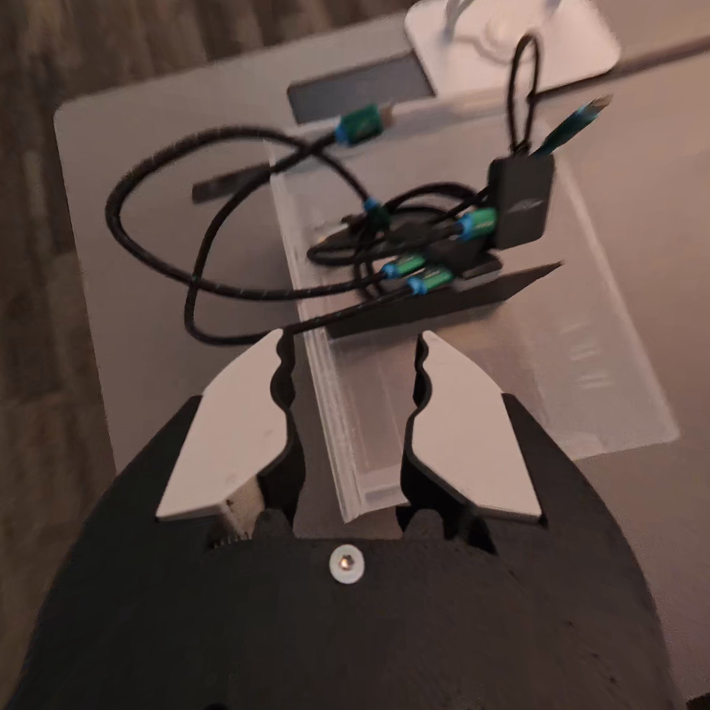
### Estimate the distance from the camera to the surface at column 24, row 347.
106.6 cm.

### How far into the scene is the surface at column 277, row 106, counting from the camera?
35.6 cm.

### Need depth of the surface at column 120, row 65 from the camera.
127.9 cm.

### What's the depth to the surface at column 569, row 37?
36.3 cm.

### In terms of distance from the camera, does the surface at column 597, row 282 exceed the surface at column 463, row 37?
Nope.

### Say the depth of the surface at column 555, row 44.
36.2 cm.

### Estimate the true distance between the surface at column 24, row 347 and the surface at column 569, row 37.
162.0 cm.

